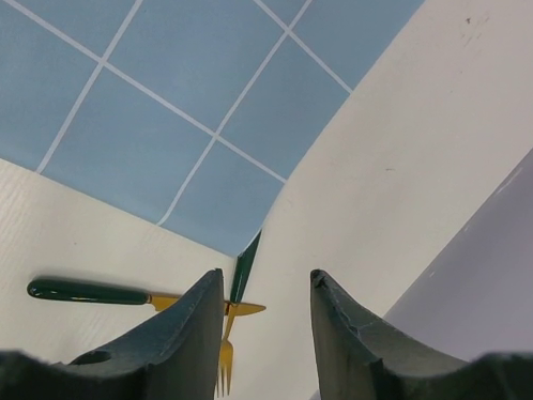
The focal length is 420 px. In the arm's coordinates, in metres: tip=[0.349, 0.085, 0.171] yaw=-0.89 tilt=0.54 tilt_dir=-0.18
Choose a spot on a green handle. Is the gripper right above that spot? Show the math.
Green handle: at (42, 288)
Spot straight below the gripper: (167, 137)
Offset right in the picture ≈ -0.099 m
Offset up in the picture ≈ -0.092 m
Picture right, in the arm's axes = (cos(yaw), sin(yaw)) = (cos(-0.89), sin(-0.89)) = (0.629, -0.777)
Picture up, in the arm's axes = (-sin(yaw), cos(yaw)) = (0.777, 0.629)
Move = offset right × picture right + offset up × picture up = -0.099 × (0.629, -0.777) + (-0.092) × (0.777, 0.629) = (-0.134, 0.019) m
Goal = tip + move = (0.349, 0.085) + (-0.134, 0.019) = (0.215, 0.104) m
Distance to move = √((-0.134)² + 0.019²) = 0.135 m
Lined up (within 0.02 m)? 0.135 ≥ 0.02, so no
